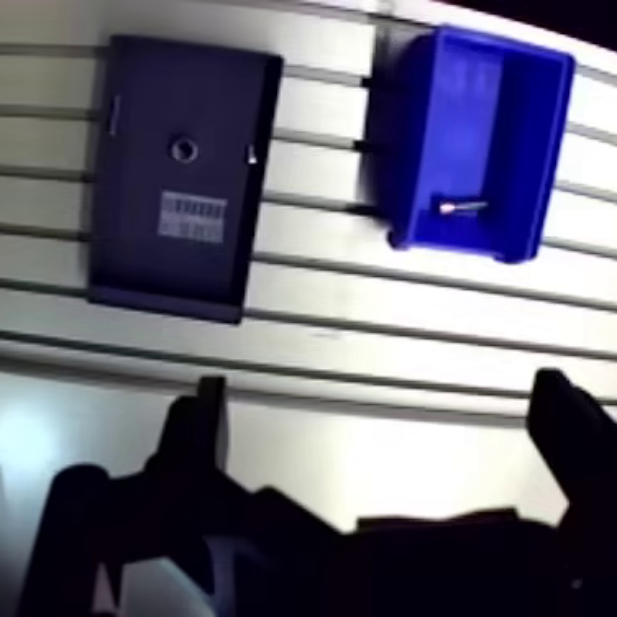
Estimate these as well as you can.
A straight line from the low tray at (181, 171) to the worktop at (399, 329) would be 22.6 cm long.
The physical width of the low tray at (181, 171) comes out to 13.0 cm.
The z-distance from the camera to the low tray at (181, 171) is 47.0 cm.
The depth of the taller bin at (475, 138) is 46.3 cm.
